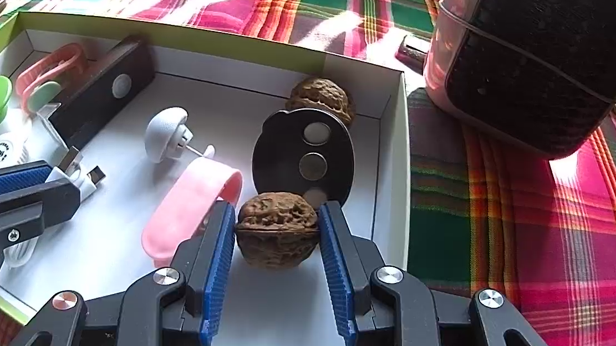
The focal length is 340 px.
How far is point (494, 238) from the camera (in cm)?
13.5
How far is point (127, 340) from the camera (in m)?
0.056
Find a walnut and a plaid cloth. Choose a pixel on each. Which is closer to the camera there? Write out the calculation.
Walnut: at (276, 230), depth ≈ 11.0 cm
Plaid cloth: at (557, 235), depth ≈ 13.5 cm
Compare the depths: 11.0 < 13.5
Closer: walnut
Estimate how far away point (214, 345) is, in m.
0.104
